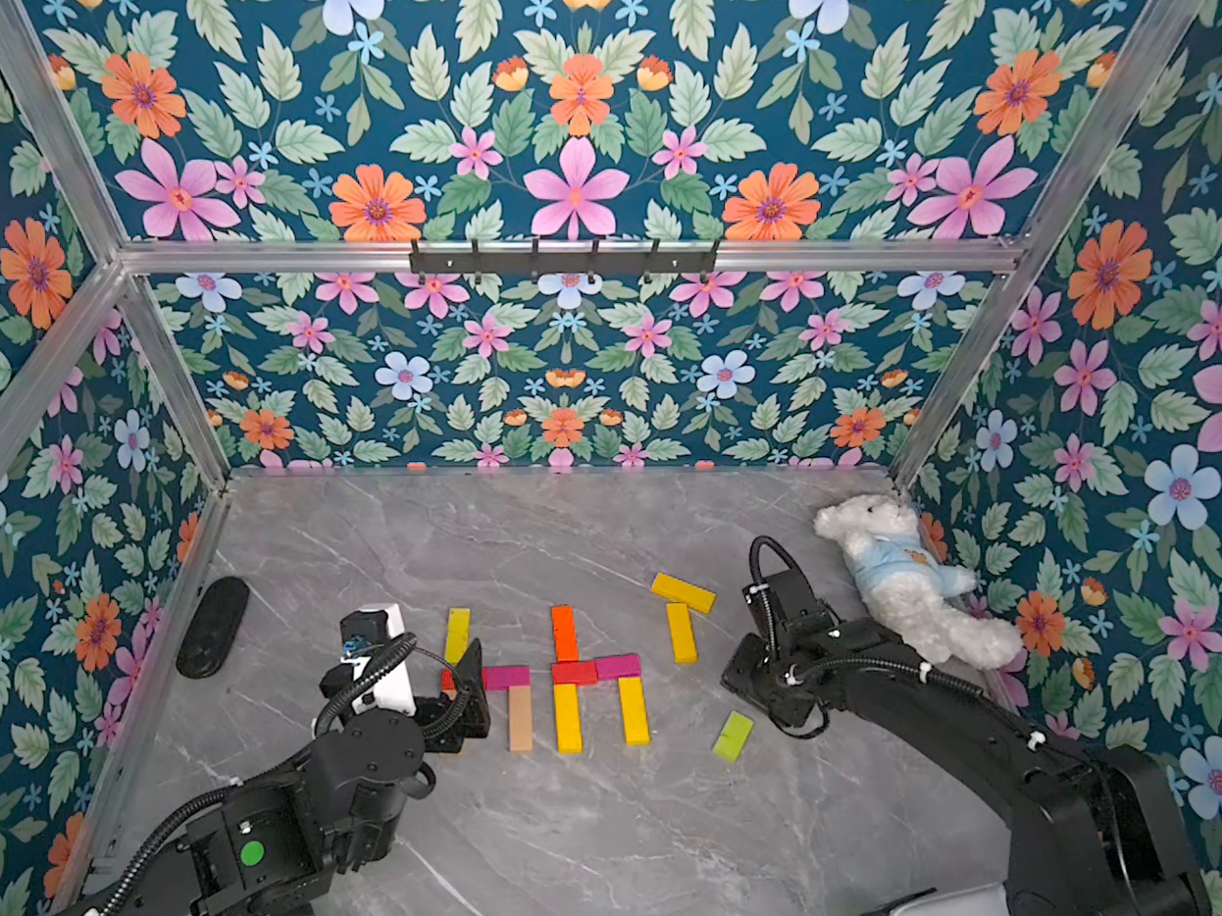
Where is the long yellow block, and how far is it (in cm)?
(459, 625), 102.6 cm
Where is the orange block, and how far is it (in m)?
(565, 627), 1.021 m
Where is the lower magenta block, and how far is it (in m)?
(616, 667), 0.982 m
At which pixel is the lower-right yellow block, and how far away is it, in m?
(568, 704), 0.942 m
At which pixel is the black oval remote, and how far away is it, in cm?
(214, 629), 99.7 cm
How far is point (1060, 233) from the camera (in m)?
0.910
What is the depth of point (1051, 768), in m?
0.464
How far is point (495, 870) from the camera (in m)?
0.830
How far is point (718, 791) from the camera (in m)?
0.888
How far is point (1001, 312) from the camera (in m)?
0.995
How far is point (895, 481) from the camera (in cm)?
124.7
